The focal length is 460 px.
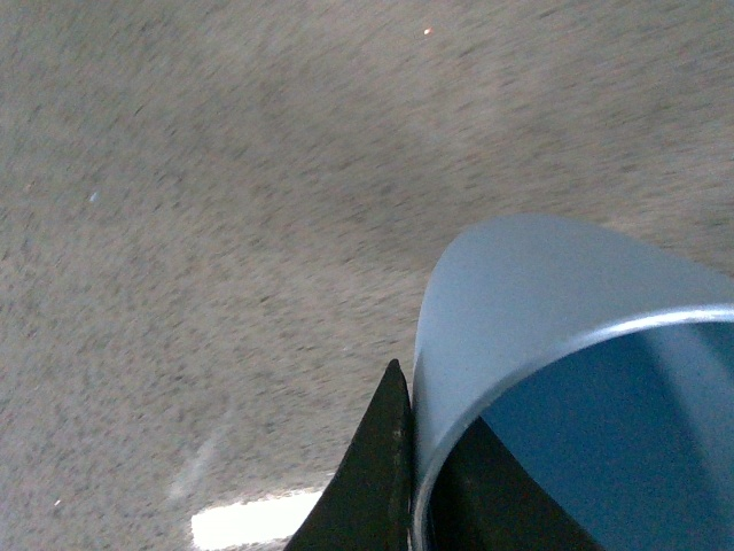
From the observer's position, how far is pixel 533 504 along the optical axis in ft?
0.202

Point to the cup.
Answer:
[539,310]

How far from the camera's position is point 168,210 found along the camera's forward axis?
245mm

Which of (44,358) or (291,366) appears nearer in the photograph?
(291,366)

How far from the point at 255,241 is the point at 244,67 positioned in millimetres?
89

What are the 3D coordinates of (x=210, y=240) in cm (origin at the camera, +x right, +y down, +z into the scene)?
(-8.3, -2.2, 24.2)

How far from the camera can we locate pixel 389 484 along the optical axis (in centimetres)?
6.4

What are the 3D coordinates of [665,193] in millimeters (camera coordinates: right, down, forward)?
(131, -39, 199)

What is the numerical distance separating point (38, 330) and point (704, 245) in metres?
0.351

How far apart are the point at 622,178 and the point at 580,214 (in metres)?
0.023

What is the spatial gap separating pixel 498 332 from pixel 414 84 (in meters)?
0.172

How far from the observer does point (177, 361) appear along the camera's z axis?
0.826 ft

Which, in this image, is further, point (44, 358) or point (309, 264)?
point (44, 358)

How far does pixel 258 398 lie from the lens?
244mm

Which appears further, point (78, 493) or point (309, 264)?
point (78, 493)

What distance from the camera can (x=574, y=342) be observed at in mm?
61

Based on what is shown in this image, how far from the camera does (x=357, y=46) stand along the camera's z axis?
0.721 feet

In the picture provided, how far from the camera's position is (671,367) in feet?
0.398
